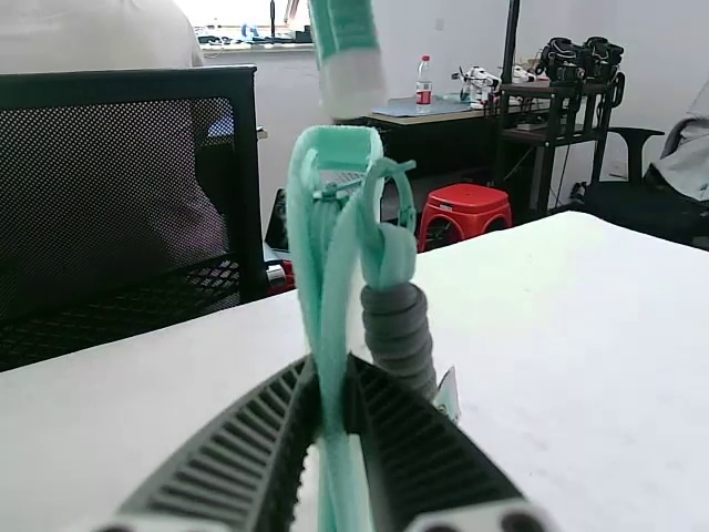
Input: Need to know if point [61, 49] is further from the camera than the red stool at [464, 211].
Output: No
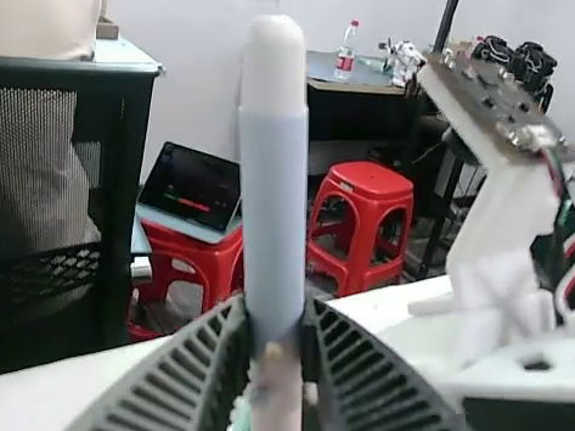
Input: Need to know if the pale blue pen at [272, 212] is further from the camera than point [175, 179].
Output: No
